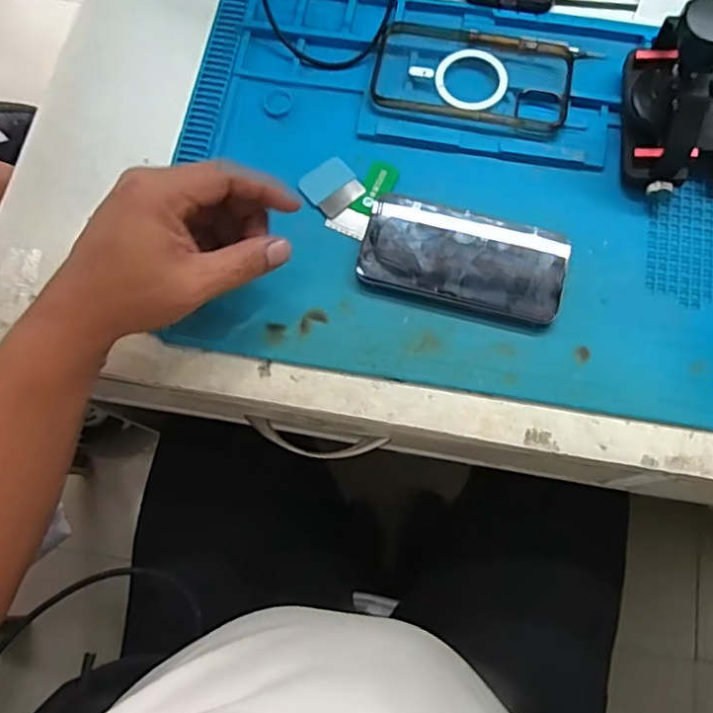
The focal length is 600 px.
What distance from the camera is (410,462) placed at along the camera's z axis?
1.089 m

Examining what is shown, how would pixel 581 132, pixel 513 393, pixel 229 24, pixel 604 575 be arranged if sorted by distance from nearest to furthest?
pixel 513 393 < pixel 581 132 < pixel 229 24 < pixel 604 575

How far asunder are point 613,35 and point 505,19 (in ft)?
0.290

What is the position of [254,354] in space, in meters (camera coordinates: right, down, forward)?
(-0.072, -0.002, 0.434)

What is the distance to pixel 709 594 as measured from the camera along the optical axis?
1.037 m

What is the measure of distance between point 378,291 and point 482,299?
74 millimetres

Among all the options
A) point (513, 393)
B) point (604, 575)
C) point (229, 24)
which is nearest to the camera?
point (513, 393)

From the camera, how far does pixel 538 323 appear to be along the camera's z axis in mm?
419

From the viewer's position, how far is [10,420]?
0.349 m

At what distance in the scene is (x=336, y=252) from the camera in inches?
17.60

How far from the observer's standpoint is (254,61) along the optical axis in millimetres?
496

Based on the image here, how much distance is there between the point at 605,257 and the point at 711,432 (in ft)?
0.468

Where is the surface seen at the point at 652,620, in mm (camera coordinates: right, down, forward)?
(523, 465, 1032)

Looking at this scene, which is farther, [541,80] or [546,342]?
[541,80]

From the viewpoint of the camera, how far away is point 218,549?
694 millimetres

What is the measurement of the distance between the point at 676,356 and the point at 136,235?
36.2 cm

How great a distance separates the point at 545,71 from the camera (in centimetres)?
47.0

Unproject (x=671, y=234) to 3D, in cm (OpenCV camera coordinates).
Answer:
(23.4, -9.1, 43.9)

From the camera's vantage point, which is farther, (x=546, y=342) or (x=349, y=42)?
(x=349, y=42)

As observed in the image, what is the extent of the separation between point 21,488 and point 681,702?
3.624 feet

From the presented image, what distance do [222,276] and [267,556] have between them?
465 millimetres

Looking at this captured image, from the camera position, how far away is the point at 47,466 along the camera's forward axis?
377 millimetres

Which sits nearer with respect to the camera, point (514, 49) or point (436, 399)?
point (436, 399)
